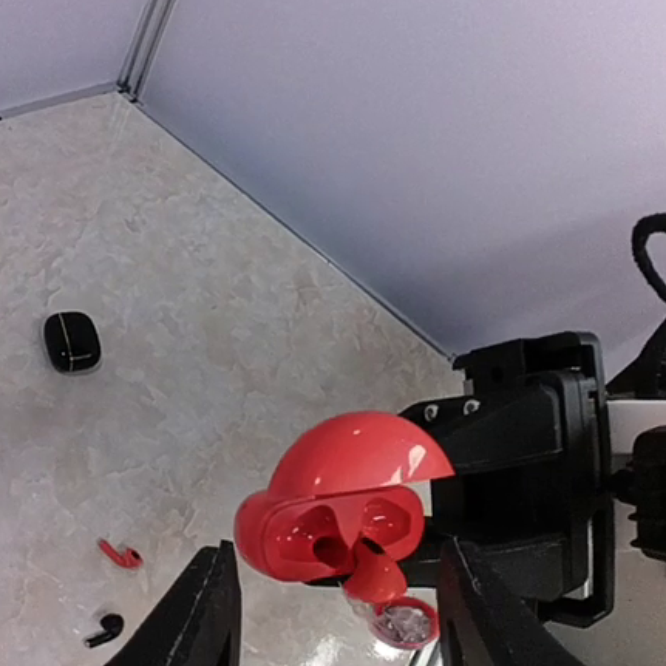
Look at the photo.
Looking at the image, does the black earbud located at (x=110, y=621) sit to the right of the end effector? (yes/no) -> No
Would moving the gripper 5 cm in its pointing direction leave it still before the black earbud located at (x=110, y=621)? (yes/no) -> Yes
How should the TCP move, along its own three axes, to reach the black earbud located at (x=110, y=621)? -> 14.5 cm left, 23.2 cm down, 10.9 cm forward
